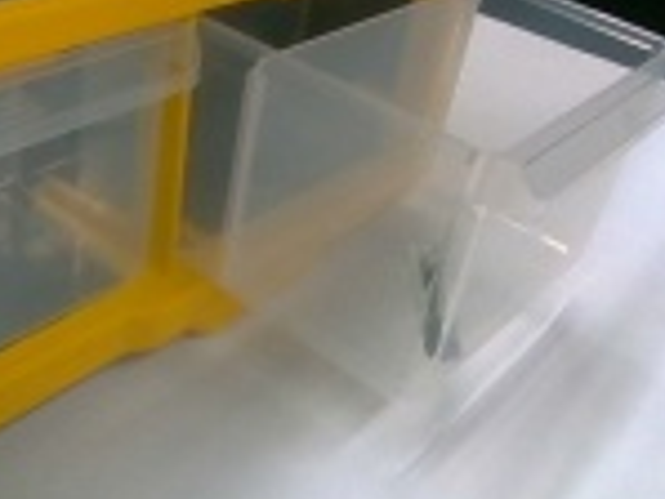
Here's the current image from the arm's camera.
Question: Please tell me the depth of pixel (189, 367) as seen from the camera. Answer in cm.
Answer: About 29.3 centimeters.

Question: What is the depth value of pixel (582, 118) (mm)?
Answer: About 243 millimeters.

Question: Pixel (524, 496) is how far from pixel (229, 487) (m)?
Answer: About 0.083 meters.

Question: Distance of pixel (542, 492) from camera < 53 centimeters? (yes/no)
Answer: Yes.

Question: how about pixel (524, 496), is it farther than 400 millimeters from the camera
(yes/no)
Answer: No.

